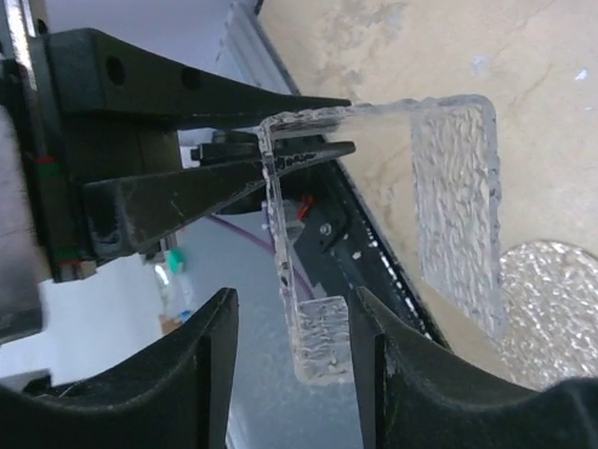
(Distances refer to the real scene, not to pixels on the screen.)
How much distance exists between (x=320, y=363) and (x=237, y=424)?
71.9 cm

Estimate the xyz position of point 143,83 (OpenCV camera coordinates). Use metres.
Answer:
(-0.046, -0.041, 0.141)

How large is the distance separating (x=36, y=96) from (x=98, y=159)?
0.075 feet

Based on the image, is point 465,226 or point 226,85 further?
point 465,226

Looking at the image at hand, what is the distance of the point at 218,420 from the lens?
0.103 m

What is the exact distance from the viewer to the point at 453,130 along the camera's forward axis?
0.203m

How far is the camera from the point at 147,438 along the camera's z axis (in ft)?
0.184

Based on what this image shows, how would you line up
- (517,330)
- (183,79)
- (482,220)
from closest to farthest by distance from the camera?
(183,79)
(482,220)
(517,330)

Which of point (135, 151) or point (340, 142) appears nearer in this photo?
point (135, 151)

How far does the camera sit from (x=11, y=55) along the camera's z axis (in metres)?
0.128

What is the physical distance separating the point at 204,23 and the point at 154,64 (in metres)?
0.616

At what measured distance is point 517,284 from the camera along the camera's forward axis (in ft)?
1.211

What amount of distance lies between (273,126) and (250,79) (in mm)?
543

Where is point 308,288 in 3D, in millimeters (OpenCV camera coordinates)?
(12, 81, 607)

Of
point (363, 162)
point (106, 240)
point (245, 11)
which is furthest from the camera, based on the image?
point (245, 11)

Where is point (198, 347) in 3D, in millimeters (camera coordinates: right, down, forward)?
(-20, 24, 92)

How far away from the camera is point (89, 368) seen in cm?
233.3

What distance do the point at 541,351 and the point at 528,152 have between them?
150 mm

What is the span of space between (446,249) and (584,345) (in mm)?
180

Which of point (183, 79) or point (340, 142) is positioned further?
point (340, 142)

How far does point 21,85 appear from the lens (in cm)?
12.7

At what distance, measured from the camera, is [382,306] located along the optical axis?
11.8 centimetres

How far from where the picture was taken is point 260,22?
668 millimetres
